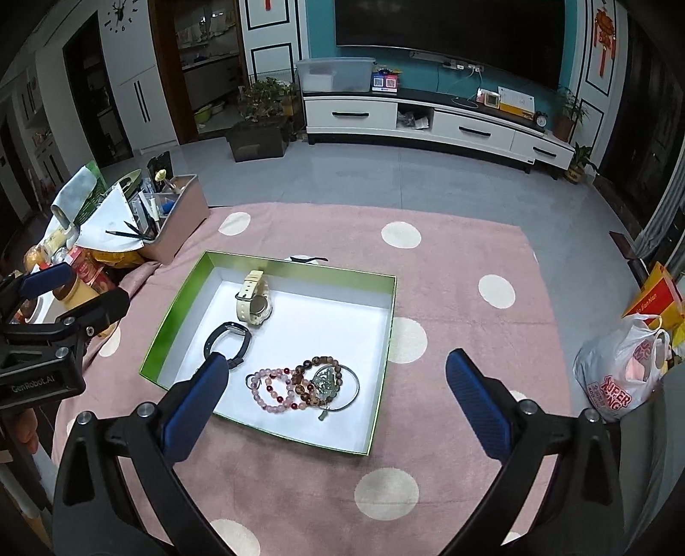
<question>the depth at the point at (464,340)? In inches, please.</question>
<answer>13.1 in</answer>
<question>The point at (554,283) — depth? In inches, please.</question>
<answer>36.3 in</answer>
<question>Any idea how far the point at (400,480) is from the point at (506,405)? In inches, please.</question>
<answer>9.7 in</answer>
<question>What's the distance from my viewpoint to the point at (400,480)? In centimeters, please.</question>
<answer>22.7 cm</answer>
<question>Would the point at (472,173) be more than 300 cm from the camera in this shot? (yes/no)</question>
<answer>no</answer>
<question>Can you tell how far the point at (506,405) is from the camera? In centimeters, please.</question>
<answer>6.7 cm</answer>
